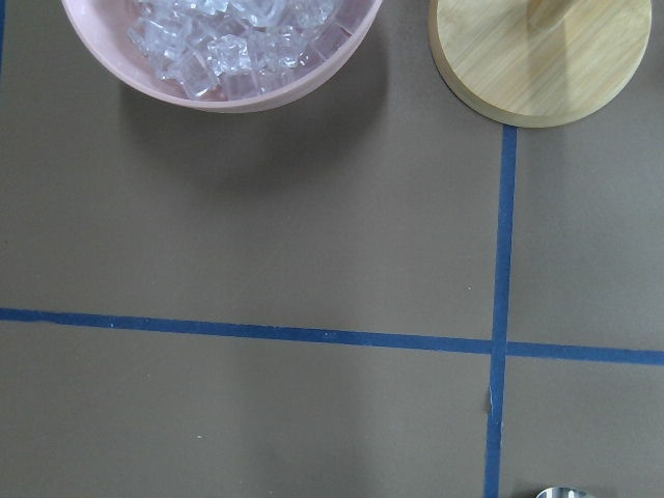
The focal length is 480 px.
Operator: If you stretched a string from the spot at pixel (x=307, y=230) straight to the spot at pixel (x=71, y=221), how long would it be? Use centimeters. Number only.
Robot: 18.6
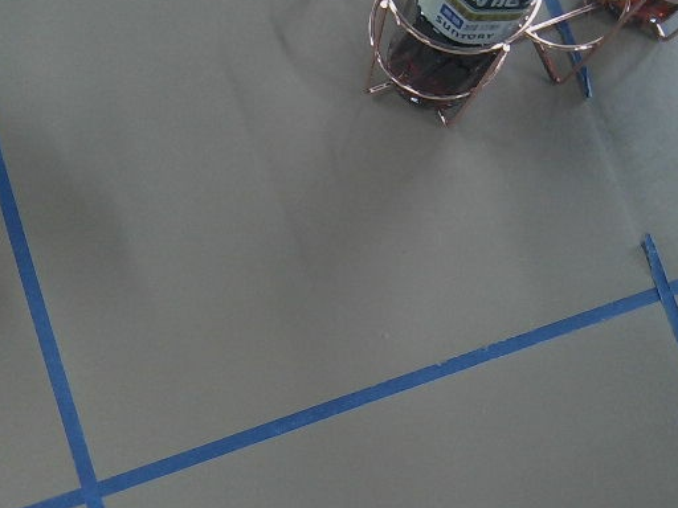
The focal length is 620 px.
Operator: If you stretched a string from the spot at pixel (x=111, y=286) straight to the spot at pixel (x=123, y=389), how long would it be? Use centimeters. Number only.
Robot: 6.7
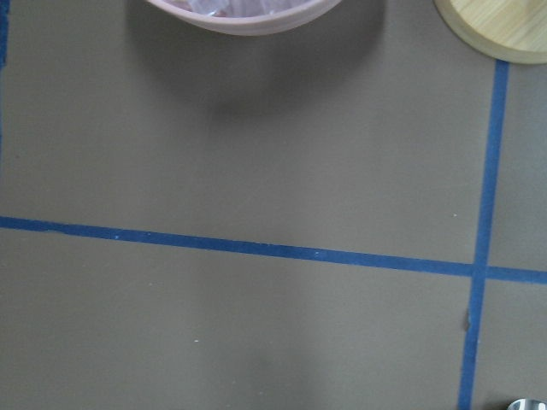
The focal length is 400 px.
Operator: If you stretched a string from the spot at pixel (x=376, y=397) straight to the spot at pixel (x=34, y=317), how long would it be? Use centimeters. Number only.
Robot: 29.3
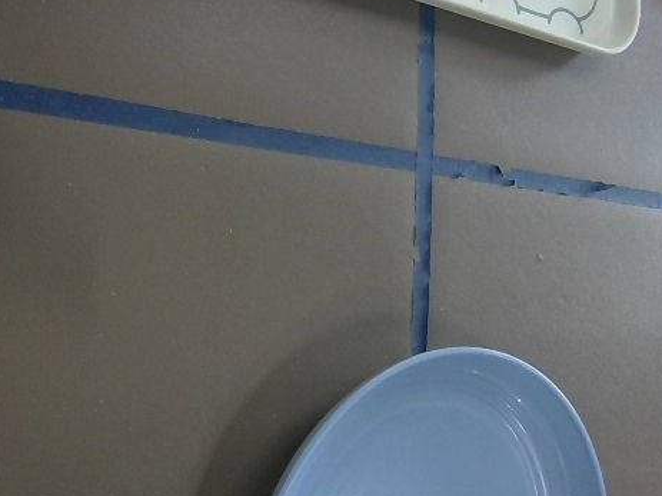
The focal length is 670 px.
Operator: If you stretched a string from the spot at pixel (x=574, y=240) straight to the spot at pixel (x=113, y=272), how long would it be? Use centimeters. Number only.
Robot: 25.2
